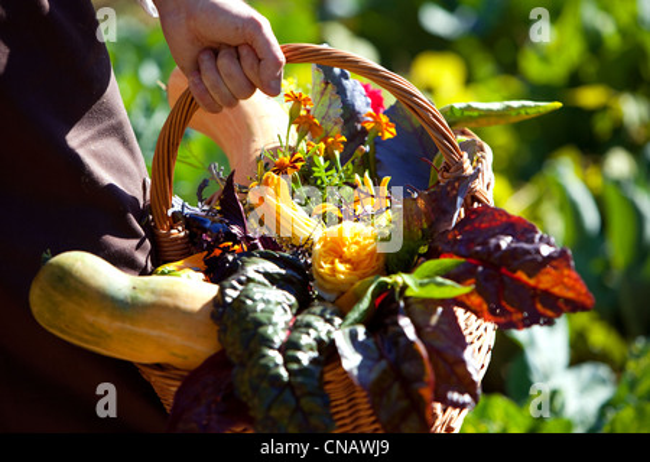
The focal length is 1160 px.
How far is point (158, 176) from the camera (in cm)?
122.6
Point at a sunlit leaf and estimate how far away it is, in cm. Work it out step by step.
Location: (512, 270)
Edge pixels: (442, 233), (588, 309)
Size in the image = sqrt((588 - 442)**2 + (309 - 233)**2) = 165 px
Physical size ~ 15.4 cm
Distance from the camera = focal length * physical size / size in the image = 1160 * 15.4 / 165 = 108.3 cm
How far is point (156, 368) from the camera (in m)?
1.12
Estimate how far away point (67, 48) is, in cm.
117.7
